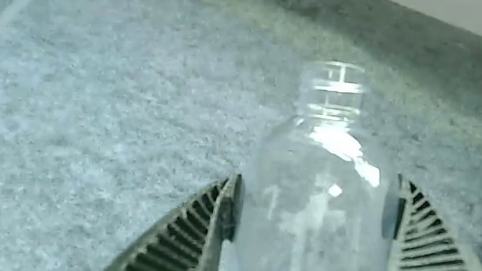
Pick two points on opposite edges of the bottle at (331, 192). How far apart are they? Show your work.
Physical size ≈ 4.3 cm
Edge pixels: (243, 192), (398, 192)
Size in the image = 398 − 243 = 155 px
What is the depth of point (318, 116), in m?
0.110
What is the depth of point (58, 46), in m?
0.336
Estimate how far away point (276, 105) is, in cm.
31.8
